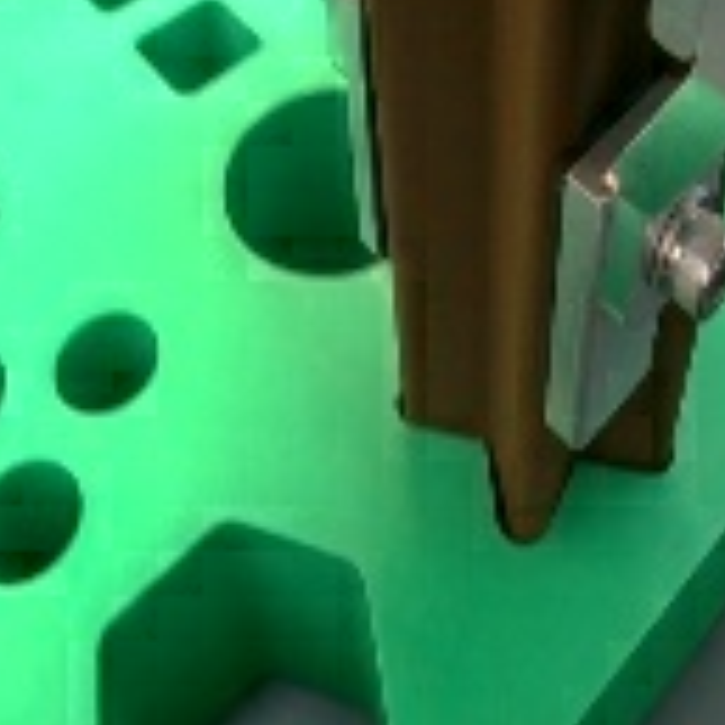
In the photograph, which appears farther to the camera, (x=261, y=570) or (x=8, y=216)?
(x=8, y=216)

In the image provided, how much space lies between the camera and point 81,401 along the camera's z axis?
20.1 centimetres

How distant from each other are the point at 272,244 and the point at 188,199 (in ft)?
0.128

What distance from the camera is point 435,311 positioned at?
151 mm

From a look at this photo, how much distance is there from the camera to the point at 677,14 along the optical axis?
0.320 feet

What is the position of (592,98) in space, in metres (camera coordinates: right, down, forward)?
(0.030, -0.025, 0.112)

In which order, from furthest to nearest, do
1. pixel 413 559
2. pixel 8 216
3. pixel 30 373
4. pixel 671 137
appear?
pixel 8 216 → pixel 30 373 → pixel 413 559 → pixel 671 137

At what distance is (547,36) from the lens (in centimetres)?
10.6

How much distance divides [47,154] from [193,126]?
0.036 meters

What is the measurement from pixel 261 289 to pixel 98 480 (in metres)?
0.048

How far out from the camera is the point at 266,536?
0.170m

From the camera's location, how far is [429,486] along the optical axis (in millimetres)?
171

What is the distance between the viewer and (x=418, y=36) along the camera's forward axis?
12.3 centimetres

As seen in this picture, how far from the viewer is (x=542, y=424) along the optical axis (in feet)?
0.478

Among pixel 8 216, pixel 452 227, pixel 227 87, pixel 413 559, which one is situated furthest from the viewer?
pixel 227 87

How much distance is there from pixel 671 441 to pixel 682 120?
69mm

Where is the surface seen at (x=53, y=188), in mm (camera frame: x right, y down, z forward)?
(-73, -31, 222)

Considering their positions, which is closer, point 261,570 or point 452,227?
point 452,227

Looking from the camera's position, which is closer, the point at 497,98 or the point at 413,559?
the point at 497,98

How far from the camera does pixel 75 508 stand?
0.604 feet

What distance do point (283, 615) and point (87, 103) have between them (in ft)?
0.380

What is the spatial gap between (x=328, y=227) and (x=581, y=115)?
0.151m

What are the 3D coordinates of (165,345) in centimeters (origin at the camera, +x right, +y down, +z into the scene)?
(-4.1, -0.2, 19.4)
